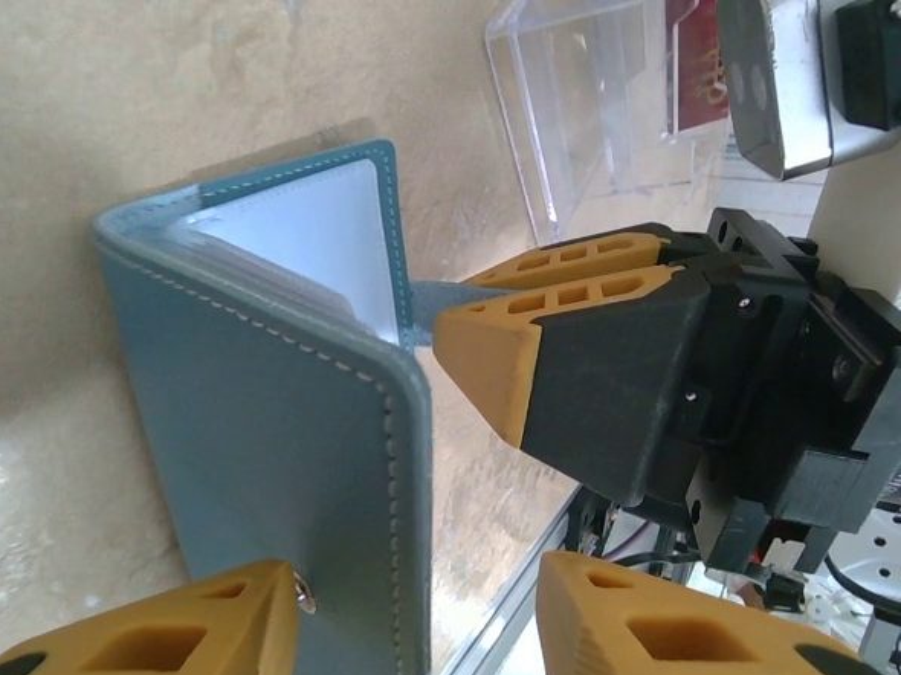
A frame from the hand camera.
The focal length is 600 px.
gripper line-up move for the red credit card at pixel x=695, y=67 (inches; count left and down as positive) = (-4.7, -2.9)
the card holder at pixel x=257, y=286 offset left or right of the gripper (inches; positive means left) = 0.8
forward gap from the jaw tips along the gripper's axis to the red credit card at pixel x=695, y=67 (inches) = 8.2
